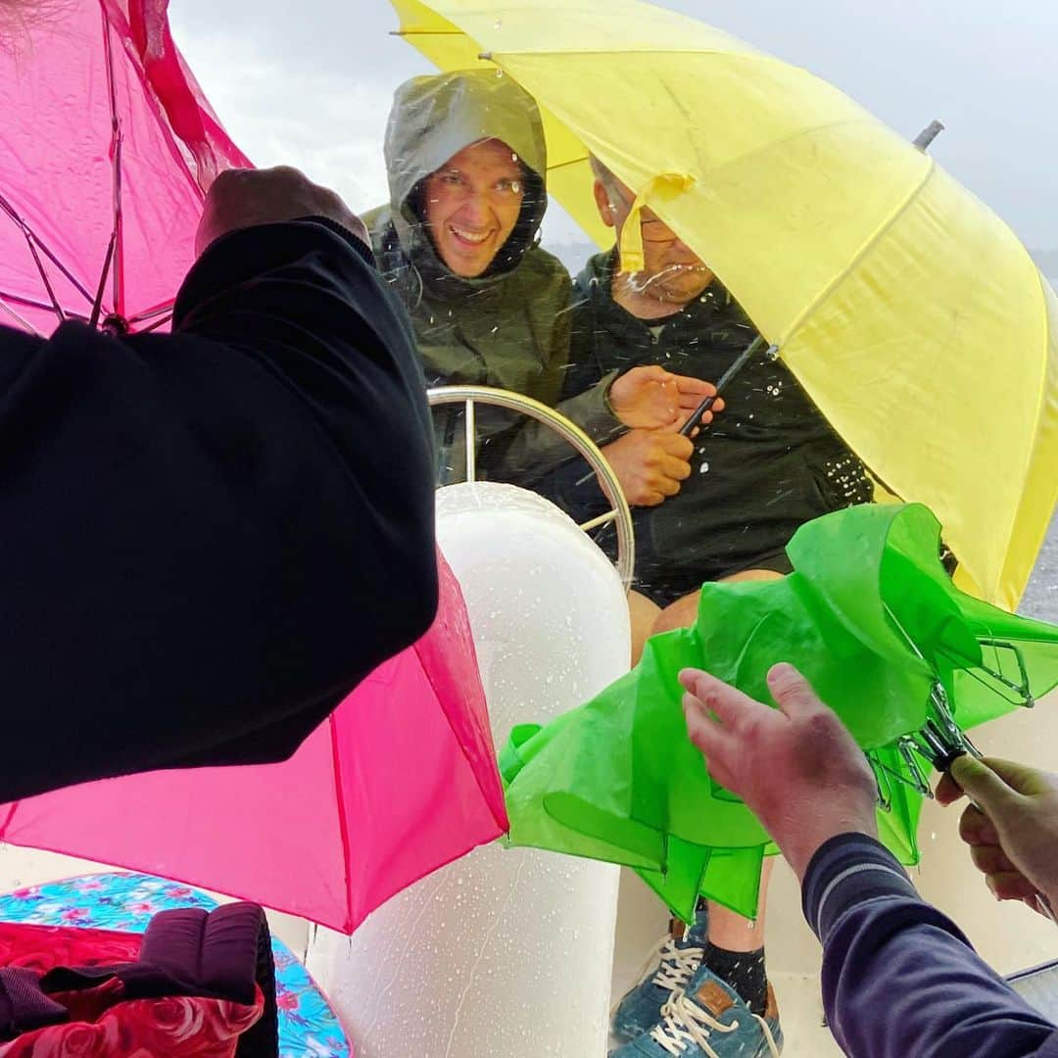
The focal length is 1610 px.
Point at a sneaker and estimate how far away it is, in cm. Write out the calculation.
Pixel: (662, 978)
Endpoints: (619, 1038), (708, 910)
Apparent size = √((708 − 619)² + (1038 − 910)²) = 156 px
Physical size ≈ 17.0 cm
Distance from the camera = focal length × physical size ÷ apparent size = 1610 × 17.0 ÷ 156 = 175.4 cm
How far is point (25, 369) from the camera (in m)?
0.92
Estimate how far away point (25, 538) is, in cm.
92.3
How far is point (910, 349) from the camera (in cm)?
151.9
